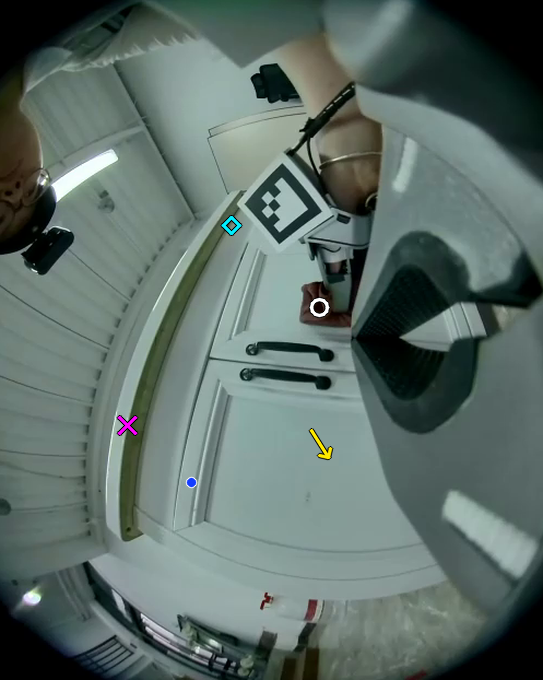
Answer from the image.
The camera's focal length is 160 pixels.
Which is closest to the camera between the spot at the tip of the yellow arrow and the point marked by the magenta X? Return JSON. {"value": "spot at the tip of the yellow arrow"}
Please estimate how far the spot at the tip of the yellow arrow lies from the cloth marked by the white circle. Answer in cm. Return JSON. {"value_cm": 19.0}
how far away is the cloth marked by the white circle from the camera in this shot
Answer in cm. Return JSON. {"value_cm": 21.2}
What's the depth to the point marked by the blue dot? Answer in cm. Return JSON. {"value_cm": 17.5}
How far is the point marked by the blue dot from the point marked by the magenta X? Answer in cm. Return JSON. {"value_cm": 13.7}
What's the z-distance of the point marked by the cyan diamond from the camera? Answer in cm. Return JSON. {"value_cm": 43.8}
